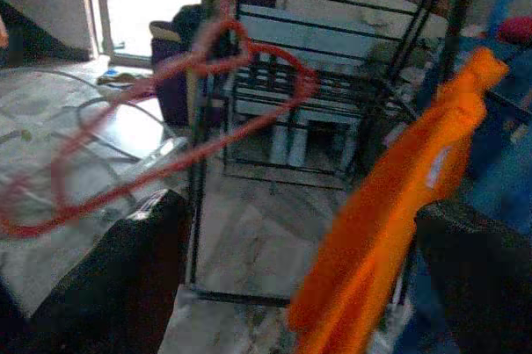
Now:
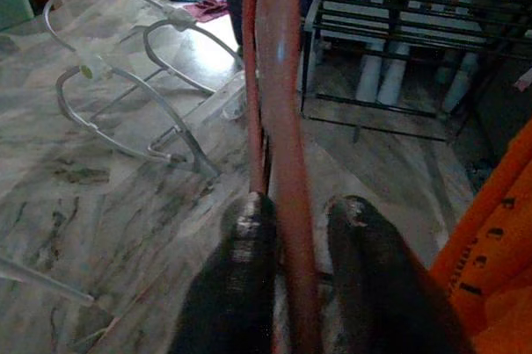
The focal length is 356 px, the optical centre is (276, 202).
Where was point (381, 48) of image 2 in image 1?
[286, 120]
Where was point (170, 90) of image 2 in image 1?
[101, 158]
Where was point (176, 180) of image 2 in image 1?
hidden
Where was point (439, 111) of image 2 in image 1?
[337, 170]
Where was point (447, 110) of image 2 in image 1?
[342, 168]
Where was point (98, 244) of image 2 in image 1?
[29, 293]
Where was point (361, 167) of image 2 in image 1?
[279, 213]
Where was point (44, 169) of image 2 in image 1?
out of view
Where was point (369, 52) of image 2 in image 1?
[277, 123]
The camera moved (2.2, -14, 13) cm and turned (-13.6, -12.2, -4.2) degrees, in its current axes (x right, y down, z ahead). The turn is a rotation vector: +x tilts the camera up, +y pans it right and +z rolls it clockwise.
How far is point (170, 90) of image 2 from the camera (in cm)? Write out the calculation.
In image 1: (101, 158)
Lens distortion: small
With the camera's turn undone = (101, 158) rotated by (13.6, 12.2, 4.2) degrees = (187, 65)
Parallax in y = 65 - 90 = -25 px
Pixels from centre = 65 - 202 = -137 px
Depth = (focal length × move down - pixels from centre × move ahead) / parallax = (356 × (-14) - (-137) × 13) / (-25) = (-4984 - (-1781)) / (-25) = -3203 / (-25) = 128.1 cm
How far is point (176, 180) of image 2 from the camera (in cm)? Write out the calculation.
In image 1: hidden, so can't triangulate
Estimated depth ≈ 101.3 cm
